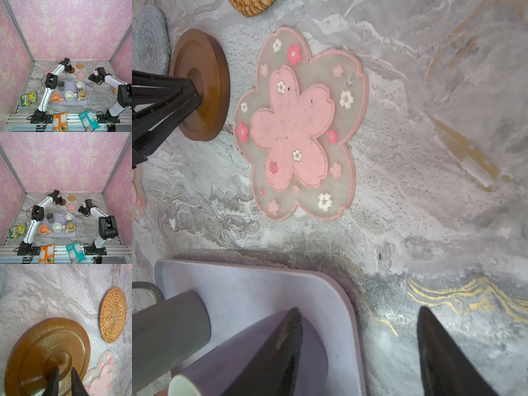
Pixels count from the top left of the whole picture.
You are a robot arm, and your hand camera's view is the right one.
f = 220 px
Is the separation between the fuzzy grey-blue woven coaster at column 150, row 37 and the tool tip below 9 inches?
no
